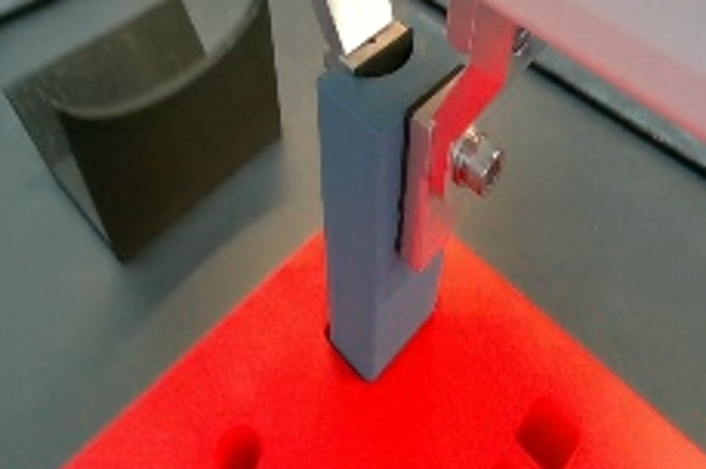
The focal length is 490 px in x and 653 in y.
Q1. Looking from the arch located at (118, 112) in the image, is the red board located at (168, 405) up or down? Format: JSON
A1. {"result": "down"}

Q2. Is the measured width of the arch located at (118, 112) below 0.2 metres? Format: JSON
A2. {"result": true}

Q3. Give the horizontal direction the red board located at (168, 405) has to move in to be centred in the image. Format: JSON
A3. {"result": "right"}

